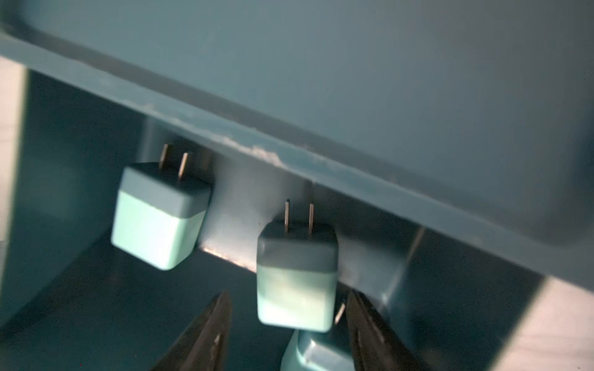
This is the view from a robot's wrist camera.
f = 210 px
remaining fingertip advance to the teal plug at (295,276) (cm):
0.8
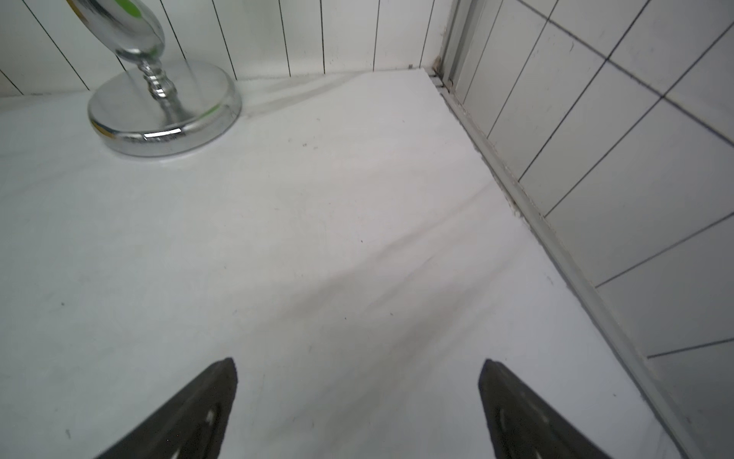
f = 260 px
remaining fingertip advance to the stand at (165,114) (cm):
22.2
